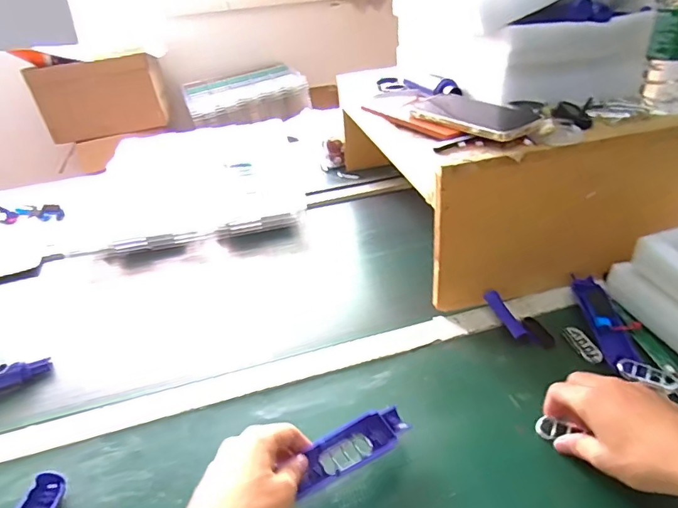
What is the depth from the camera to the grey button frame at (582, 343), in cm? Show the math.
Edge pixels: (565, 327), (599, 363)
Physical span across the line of sight ≈ 5.7 cm
Span in pixels = √((599 - 565)² + (363 - 327)²) = 50 px
Focal length ≈ 450 px
Distance = focal length × physical span / span in pixels = 450 × 5.7 / 50 = 51.3 cm
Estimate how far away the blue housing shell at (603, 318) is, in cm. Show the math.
Edge pixels: (573, 275), (620, 360)
Physical span across the line of sight ≈ 11.7 cm
Span in pixels = √((620 - 573)² + (360 - 275)²) = 97 px
Distance = focal length × physical span / span in pixels = 450 × 11.7 / 97 = 54.3 cm
